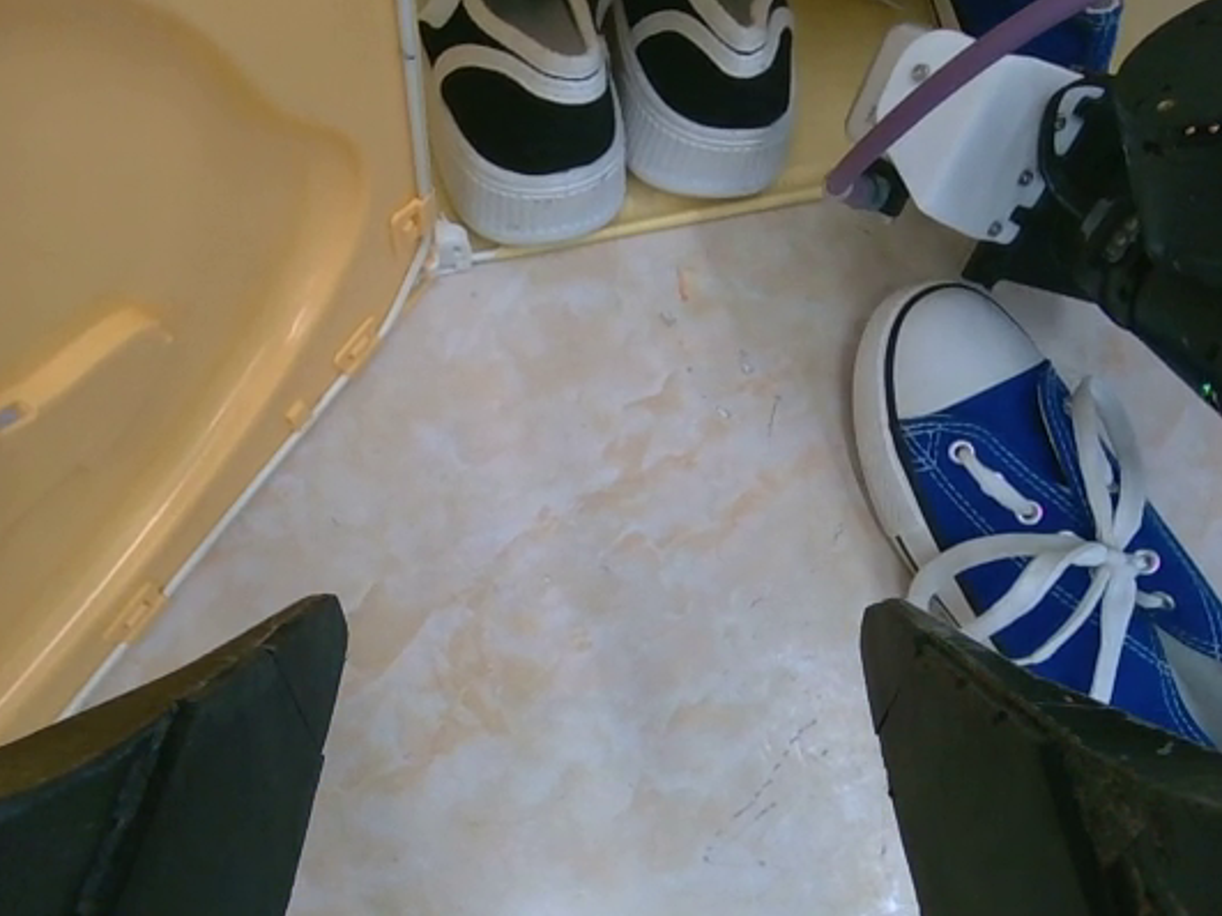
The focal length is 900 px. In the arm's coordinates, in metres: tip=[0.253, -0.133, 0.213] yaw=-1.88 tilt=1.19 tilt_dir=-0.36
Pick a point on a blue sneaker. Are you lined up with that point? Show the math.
Blue sneaker: pixel (1004, 477)
Spot straight below the gripper: (551, 723)
Gap right in the image ≈ 0.171 m
Gap up in the image ≈ 0.090 m
Image right, in the arm's axes = (cos(yaw), sin(yaw)) = (cos(-1.88), sin(-1.88)) = (-0.304, -0.953)
Image up, in the arm's axes = (-sin(yaw), cos(yaw)) = (0.953, -0.304)
Move = gap right × image right + gap up × image up = 0.171 × (-0.304, -0.953) + 0.090 × (0.953, -0.304) = (0.034, -0.190) m
Target = tip + move = (0.253, -0.133) + (0.034, -0.190) = (0.287, -0.323) m
Length of the move = √(0.034² + (-0.190)²) = 0.193 m
Lined up (within 0.02 m)? 0.193 ≥ 0.02, so no
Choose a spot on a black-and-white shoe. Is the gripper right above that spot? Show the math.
Black-and-white shoe: pixel (523, 104)
Spot straight below the gripper: (551, 723)
Gap right in the image ≈ -0.018 m
Gap up in the image ≈ 0.210 m
Image right, in the arm's axes = (cos(yaw), sin(yaw)) = (cos(-1.88), sin(-1.88)) = (-0.304, -0.953)
Image up, in the arm's axes = (-sin(yaw), cos(yaw)) = (0.953, -0.304)
Move = gap right × image right + gap up × image up = -0.018 × (-0.304, -0.953) + 0.210 × (0.953, -0.304) = (0.206, -0.047) m
Target = tip + move = (0.253, -0.133) + (0.206, -0.047) = (0.459, -0.180) m
Length of the move = √(0.206² + (-0.047)²) = 0.211 m
Lined up (within 0.02 m)? 0.211 ≥ 0.02, so no
